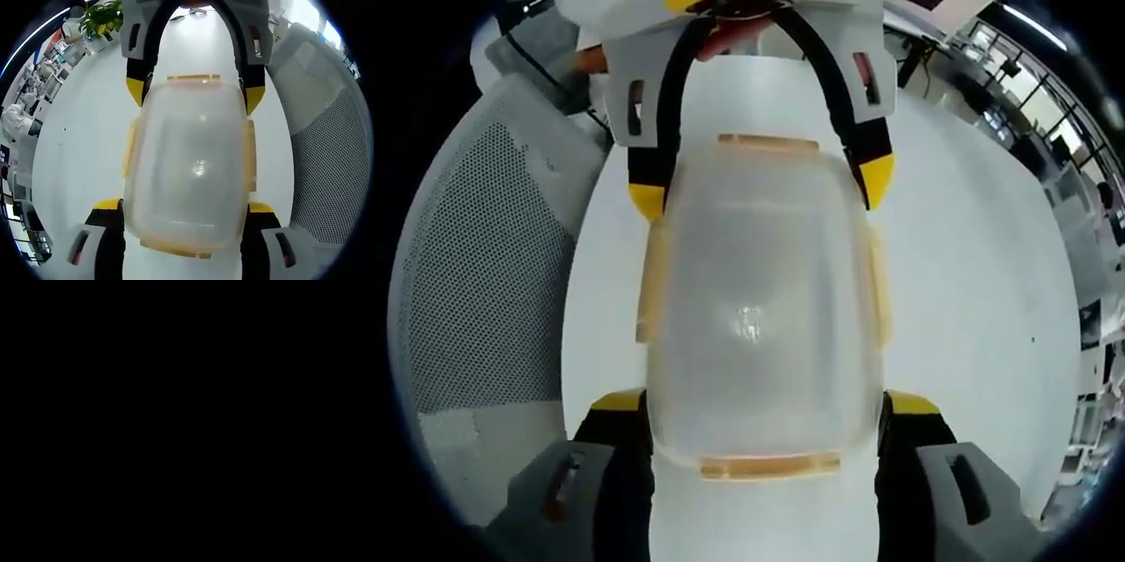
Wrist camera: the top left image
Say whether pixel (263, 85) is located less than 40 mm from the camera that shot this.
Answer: no
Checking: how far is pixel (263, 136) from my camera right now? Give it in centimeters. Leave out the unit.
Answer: 16.6
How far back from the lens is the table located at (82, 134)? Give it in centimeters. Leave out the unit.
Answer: 23.7
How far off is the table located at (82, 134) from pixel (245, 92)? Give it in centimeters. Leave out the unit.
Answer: 35.3
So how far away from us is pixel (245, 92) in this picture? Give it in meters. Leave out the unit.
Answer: 0.101
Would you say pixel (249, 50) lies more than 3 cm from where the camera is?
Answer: yes
